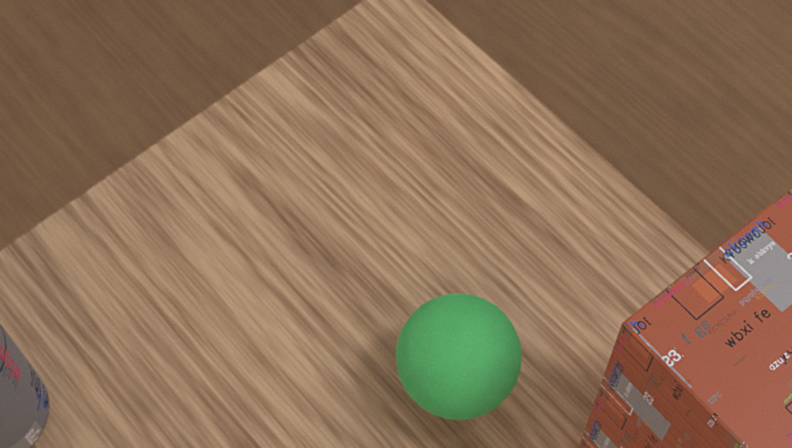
What's the depth to pixel column 731, row 229? No need to be exact. Reply in plain English.
Answer: About 1342 millimeters from the camera.
Could you estimate how far the ball at column 459, row 356 is from the camera? No need to be exact. Reply in plain English.
Answer: Somewhere near 525 millimeters.
So how much further back is pixel column 569, row 92 than pixel column 460, row 396, then? No need to be exact. Reply in plain English.
Answer: It's 903 millimeters farther away.
What depth would a depth sensor at the camera report for pixel column 641, row 391? No need to be exact. Reply in plain English.
Answer: Around 428 millimeters.
How far into the scene is pixel column 606, row 425, counting from the camera? No need to be exact. Reply in plain English.
Answer: 476 millimeters, roughly.
Tell me the distance from the camera to pixel column 779, row 251. No need to be exact. Reply in plain English.
Answer: I'd estimate 417 millimeters.
Pixel column 472, row 397 — depth? No need to be exact. Reply in plain English.
Answer: The camera is 529 millimeters from pixel column 472, row 397.
